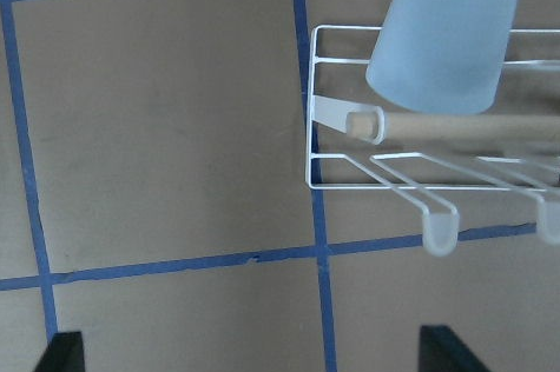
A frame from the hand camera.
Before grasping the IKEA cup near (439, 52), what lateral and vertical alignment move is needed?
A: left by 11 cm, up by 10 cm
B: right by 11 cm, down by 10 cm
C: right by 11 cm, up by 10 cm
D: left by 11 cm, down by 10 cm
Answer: C
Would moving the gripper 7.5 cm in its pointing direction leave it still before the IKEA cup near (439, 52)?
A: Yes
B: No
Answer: A
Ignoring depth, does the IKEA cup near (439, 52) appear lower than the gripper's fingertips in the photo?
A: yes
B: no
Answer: B
